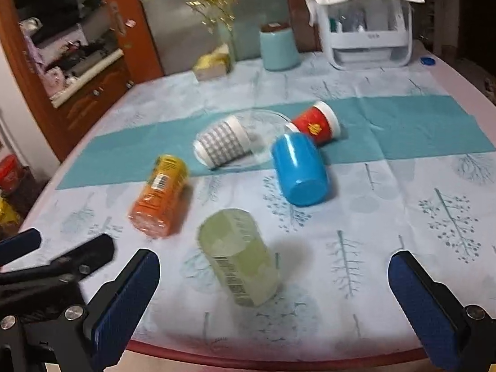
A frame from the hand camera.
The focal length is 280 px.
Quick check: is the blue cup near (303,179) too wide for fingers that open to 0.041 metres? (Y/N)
Y.
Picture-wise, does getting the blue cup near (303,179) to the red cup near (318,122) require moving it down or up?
Up.
